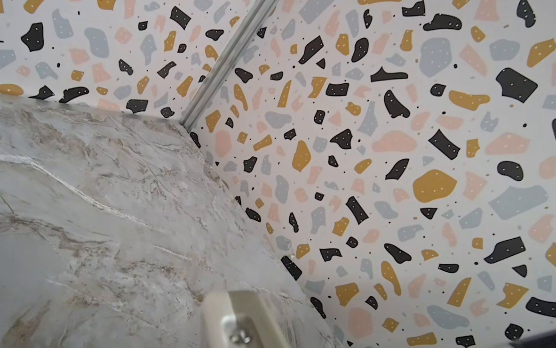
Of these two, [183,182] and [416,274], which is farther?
[416,274]

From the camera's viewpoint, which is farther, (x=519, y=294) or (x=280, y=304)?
(x=519, y=294)

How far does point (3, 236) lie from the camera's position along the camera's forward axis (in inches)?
11.23

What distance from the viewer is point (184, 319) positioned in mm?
390

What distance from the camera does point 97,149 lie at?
487 millimetres

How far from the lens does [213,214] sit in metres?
0.609

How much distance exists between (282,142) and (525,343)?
669 millimetres

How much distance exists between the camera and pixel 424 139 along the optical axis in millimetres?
661

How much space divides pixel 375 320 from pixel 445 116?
0.392 meters

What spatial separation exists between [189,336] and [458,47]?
628 mm

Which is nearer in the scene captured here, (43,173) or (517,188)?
(43,173)

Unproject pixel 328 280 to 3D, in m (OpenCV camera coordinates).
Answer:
(0.105, 0.224, 0.717)

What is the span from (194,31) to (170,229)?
0.393 m

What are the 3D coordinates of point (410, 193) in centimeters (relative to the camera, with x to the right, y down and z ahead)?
(24.4, 4.0, 66.8)

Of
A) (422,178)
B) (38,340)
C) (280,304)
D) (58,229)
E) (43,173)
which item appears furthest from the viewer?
(422,178)

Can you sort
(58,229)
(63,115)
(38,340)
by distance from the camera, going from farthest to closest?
1. (63,115)
2. (58,229)
3. (38,340)

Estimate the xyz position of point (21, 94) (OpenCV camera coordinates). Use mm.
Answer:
(-420, -124, 464)

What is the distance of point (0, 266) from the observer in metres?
0.264

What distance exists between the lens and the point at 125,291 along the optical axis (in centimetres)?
35.2

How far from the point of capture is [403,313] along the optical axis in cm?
66.9

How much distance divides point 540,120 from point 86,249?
2.331 ft

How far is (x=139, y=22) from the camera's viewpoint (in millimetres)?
548

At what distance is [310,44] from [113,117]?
433mm
